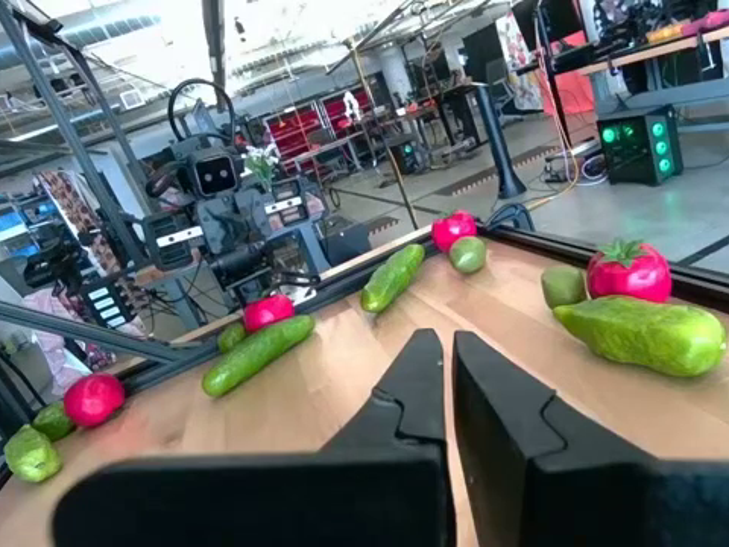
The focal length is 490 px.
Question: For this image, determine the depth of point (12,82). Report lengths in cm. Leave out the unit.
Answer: 420.0

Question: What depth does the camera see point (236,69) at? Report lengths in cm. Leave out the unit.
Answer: 498.6

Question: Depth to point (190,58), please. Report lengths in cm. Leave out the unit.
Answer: 471.0

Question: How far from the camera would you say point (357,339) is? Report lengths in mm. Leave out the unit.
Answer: 608

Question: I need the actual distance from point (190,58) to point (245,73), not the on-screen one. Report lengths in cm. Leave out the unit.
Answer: 52.6

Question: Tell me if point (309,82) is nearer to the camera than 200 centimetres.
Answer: no

